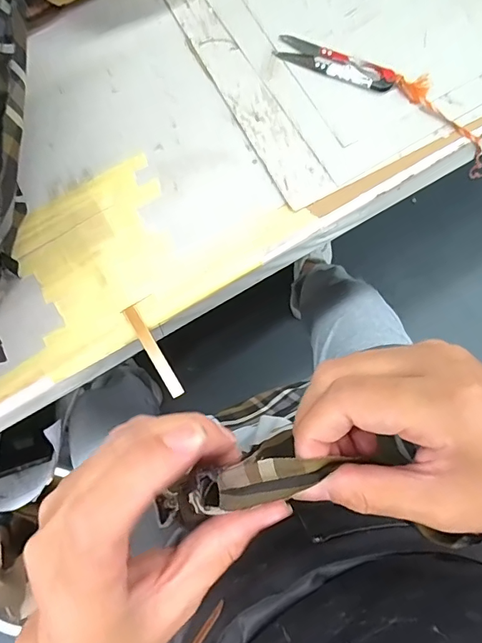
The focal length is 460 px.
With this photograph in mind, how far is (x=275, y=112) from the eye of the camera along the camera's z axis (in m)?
0.392

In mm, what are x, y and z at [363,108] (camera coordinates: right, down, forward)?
(104, -180, 389)

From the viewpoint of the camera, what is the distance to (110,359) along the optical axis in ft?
1.261

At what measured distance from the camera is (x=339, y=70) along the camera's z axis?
39.4 centimetres

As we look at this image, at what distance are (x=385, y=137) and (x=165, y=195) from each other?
0.190 meters

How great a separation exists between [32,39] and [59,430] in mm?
437

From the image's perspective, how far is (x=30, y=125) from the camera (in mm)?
392

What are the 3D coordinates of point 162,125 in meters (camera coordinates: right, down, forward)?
(-0.067, -0.168, 0.392)

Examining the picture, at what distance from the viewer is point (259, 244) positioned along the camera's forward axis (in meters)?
0.376

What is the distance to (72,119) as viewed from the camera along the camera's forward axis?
39.4 cm

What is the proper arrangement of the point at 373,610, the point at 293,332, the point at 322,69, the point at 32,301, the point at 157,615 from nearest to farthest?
the point at 157,615
the point at 373,610
the point at 32,301
the point at 322,69
the point at 293,332

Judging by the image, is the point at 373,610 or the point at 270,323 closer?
the point at 373,610

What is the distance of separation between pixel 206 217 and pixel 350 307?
332 mm

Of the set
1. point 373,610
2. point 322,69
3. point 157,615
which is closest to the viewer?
point 157,615

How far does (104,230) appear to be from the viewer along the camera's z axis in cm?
37.2

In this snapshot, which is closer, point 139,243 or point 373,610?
point 373,610

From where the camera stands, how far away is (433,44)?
399 mm

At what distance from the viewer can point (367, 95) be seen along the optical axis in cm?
38.9

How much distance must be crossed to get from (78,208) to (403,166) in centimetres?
27.1

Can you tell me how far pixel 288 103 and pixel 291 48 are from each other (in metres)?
0.054

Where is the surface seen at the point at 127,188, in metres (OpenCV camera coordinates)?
(-0.093, -0.110, 0.378)

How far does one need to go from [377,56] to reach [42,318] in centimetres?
35.9

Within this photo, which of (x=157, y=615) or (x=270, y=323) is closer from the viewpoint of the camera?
(x=157, y=615)
